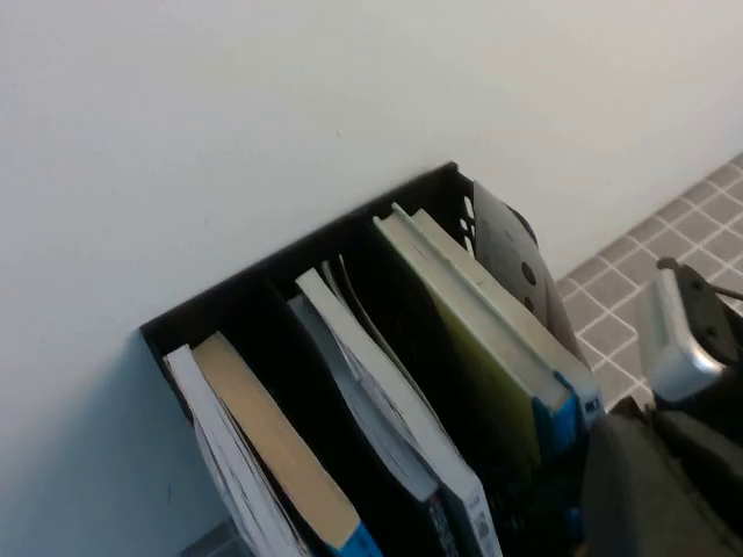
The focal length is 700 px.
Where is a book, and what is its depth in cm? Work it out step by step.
Location: (386, 385)
Edges: (389, 422), (422, 401)
Size in the image = √((422 - 389)² + (422 - 401)²) = 39 px
Physical size ≈ 2.2 cm
Depth = focal length × physical size / size in the image = 700 × 2.2 / 39 = 39.5 cm
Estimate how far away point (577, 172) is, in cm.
64.2
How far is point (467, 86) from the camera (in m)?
0.49
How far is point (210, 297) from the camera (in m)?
0.46
